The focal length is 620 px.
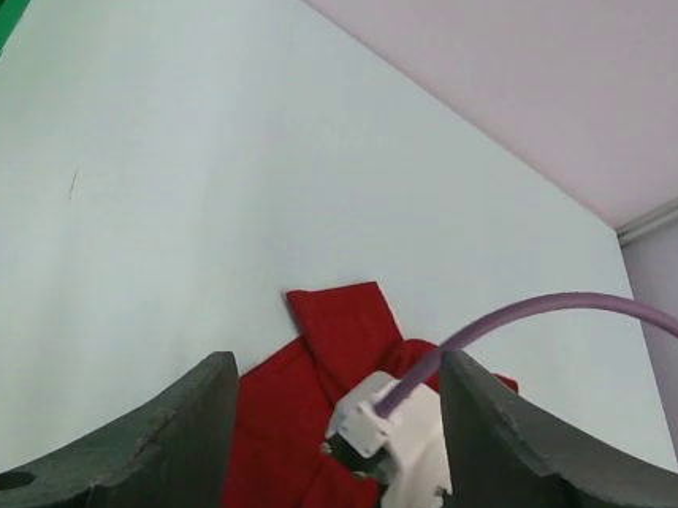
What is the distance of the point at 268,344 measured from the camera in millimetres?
481

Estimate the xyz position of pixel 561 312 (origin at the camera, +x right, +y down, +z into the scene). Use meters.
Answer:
(0.296, 0.078, 0.818)

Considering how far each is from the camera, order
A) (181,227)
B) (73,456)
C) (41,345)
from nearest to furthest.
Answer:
1. (73,456)
2. (41,345)
3. (181,227)

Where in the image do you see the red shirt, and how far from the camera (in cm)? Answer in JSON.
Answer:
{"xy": [338, 322], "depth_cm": 52.7}

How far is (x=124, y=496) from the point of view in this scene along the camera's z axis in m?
0.075

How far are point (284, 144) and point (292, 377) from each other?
23.8 centimetres

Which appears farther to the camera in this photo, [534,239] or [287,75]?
[534,239]

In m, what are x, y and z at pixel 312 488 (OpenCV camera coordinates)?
(-0.019, 0.172, 0.443)

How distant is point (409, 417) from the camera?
0.904 feet

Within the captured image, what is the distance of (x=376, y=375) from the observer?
302 millimetres

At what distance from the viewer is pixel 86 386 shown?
375 millimetres

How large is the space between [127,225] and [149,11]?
0.747ft

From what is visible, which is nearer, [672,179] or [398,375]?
[398,375]

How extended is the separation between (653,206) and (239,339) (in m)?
0.860

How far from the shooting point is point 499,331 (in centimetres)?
70.0

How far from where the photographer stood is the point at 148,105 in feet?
1.685

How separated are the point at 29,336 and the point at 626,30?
0.752 m

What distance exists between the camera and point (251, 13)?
66.6cm
